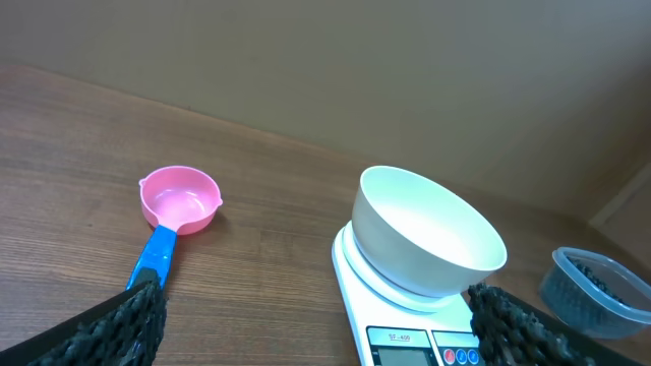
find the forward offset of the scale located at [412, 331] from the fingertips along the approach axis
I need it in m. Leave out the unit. 0.142
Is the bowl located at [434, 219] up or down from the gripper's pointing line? down
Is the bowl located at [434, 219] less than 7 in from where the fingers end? No
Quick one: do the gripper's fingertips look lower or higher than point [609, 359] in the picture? Higher
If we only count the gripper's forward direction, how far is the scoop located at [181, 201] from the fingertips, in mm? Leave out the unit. 233
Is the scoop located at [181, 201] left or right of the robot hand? left
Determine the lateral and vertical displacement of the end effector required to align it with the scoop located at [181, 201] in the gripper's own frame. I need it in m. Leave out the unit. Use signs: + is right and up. -0.153, -0.098
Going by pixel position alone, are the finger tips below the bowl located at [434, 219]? Yes
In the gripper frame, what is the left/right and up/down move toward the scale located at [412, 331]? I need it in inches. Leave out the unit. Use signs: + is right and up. +3.2, -7.3
